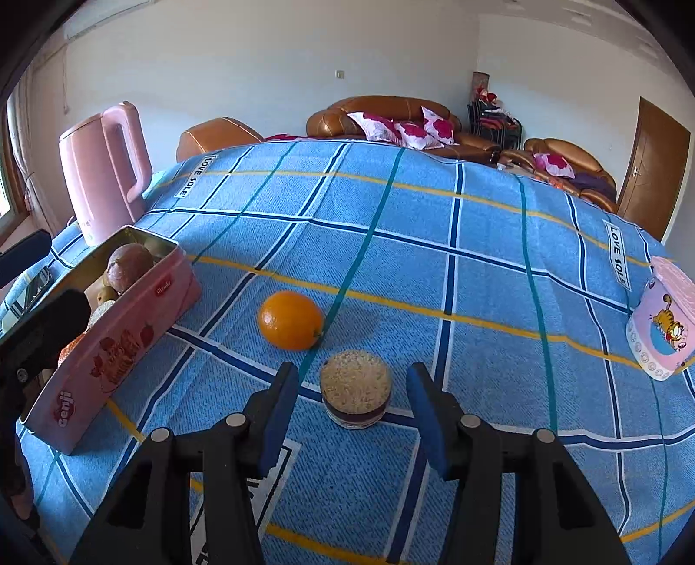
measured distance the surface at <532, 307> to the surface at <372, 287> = 132 millimeters
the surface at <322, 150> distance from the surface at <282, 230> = 149 millimeters
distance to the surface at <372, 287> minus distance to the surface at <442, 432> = 125 millimeters
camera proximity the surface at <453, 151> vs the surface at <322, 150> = The surface at <322, 150>
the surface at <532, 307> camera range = 177 millimeters
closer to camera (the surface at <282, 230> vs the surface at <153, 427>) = The surface at <153, 427>
